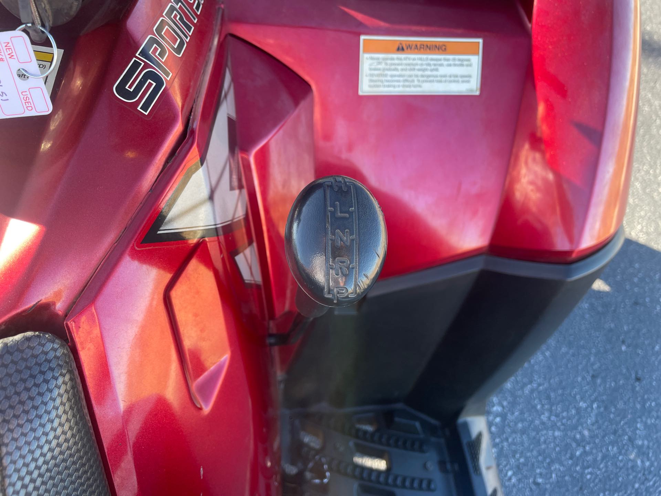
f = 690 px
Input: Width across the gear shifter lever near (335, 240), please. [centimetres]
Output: I'd put it at 5.8 cm.
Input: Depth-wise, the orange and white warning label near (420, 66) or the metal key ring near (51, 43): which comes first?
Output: That would be the metal key ring.
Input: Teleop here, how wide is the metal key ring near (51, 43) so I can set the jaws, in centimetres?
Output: 2.8 cm, roughly.
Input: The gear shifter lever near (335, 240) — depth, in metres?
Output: Around 0.386 m.
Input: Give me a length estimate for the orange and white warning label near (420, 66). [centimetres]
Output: It comes to about 8.4 cm.
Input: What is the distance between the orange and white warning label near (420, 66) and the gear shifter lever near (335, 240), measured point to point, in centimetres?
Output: Straight line: 16.7 cm.
